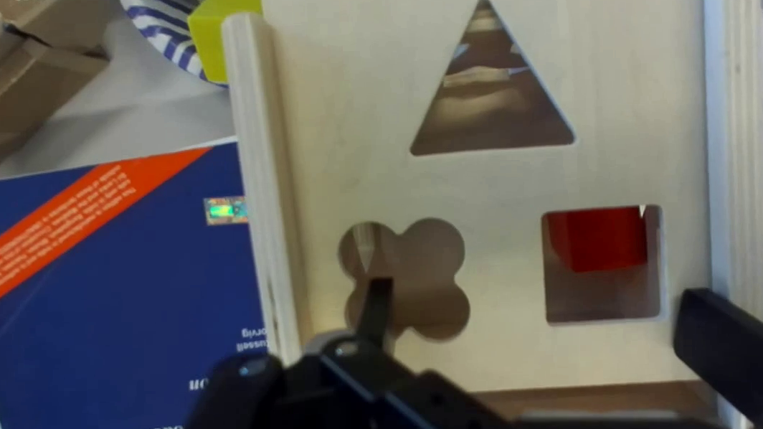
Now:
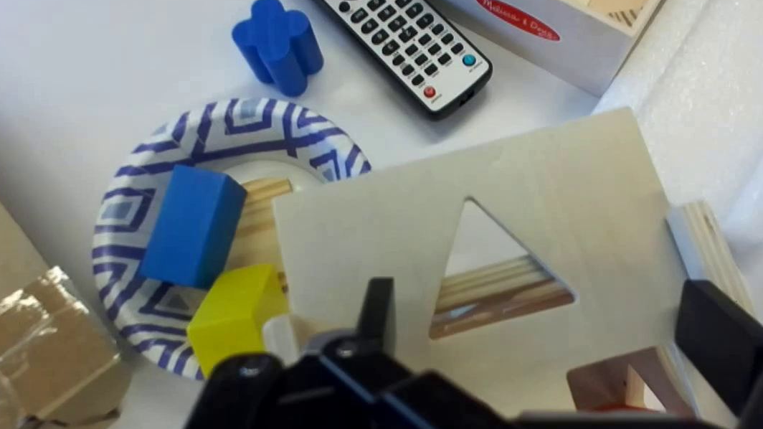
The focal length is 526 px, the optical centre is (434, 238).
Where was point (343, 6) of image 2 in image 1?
out of view
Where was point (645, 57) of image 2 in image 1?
out of view
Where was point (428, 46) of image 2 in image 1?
out of view
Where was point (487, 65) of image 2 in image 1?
out of view
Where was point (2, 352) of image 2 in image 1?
out of view
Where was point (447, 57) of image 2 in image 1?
out of view
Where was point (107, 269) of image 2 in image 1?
out of view
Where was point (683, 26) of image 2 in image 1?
out of view
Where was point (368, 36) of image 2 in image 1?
out of view
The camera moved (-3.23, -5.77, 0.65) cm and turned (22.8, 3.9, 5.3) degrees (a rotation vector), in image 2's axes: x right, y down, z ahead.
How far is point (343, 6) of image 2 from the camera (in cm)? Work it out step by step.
Same point in image 1: out of view, so can't triangulate
Depth by eye ≈ 31.9 cm
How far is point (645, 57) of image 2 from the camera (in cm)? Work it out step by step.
Same point in image 1: out of view, so can't triangulate
Depth by eye ≈ 31.0 cm
